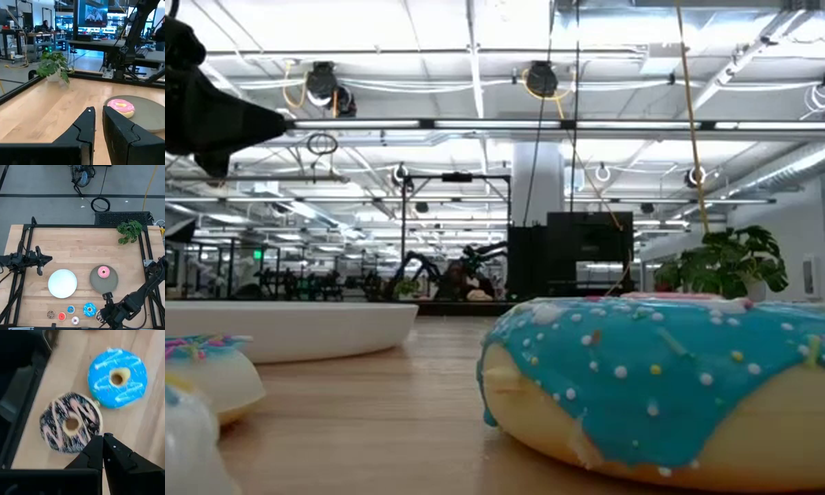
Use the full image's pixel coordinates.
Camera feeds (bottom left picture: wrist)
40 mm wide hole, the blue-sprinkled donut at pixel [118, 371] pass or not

No.

